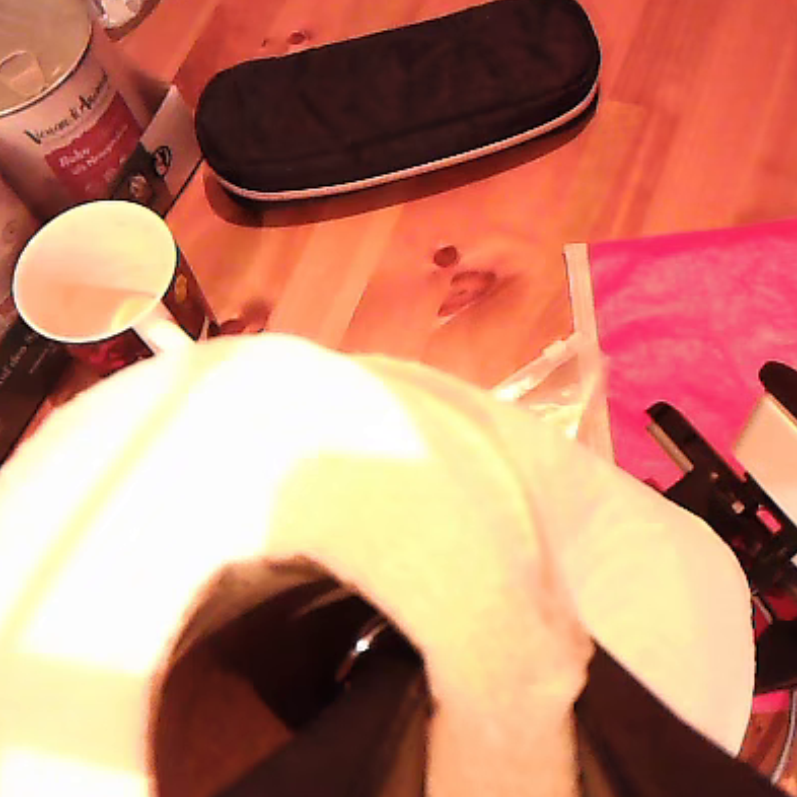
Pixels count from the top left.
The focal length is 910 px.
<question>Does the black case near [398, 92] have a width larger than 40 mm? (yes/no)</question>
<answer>Yes</answer>
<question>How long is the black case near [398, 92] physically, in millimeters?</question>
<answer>I'd say 236 mm.</answer>
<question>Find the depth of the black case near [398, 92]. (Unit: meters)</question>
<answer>0.525 m.</answer>
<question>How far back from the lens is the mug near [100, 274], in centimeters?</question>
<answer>The camera is 47.0 cm from the mug near [100, 274].</answer>
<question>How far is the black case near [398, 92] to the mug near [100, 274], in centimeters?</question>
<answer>Just about 19.5 cm.</answer>
